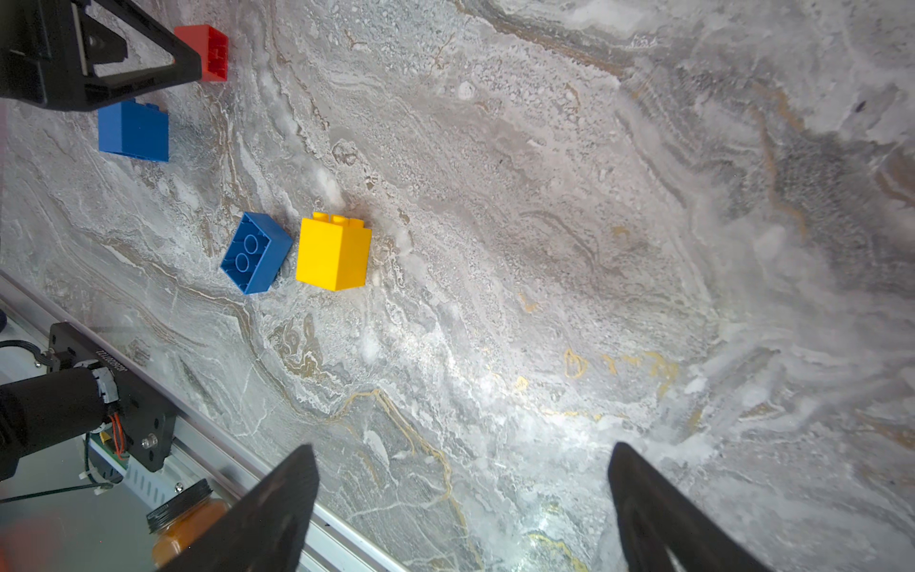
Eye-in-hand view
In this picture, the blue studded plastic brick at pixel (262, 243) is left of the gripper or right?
left
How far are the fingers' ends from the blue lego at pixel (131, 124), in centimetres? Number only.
35.6
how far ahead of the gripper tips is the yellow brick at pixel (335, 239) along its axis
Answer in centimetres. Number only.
12.7
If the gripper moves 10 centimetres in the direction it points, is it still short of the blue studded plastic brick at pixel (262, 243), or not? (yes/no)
yes
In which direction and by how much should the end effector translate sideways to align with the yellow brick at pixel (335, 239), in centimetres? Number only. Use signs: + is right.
-7.5
